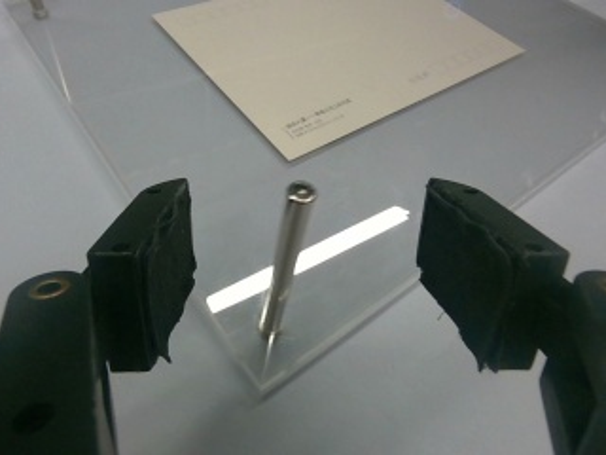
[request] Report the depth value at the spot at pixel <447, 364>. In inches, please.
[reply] 6.3 in
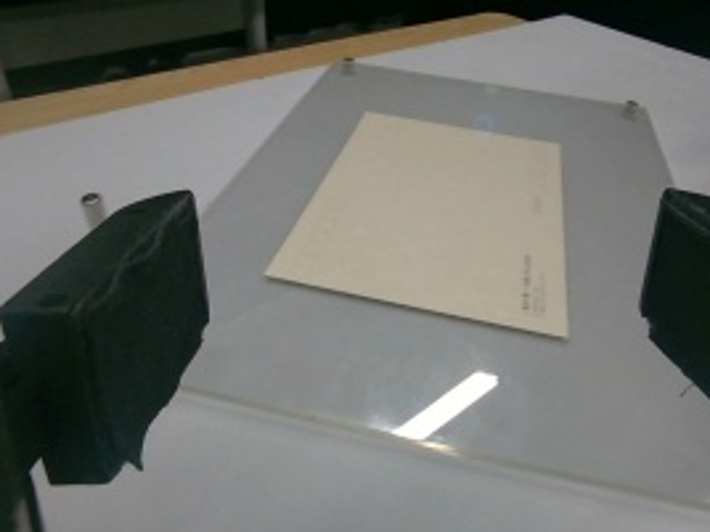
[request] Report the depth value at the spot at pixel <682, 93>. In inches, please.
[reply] 18.7 in
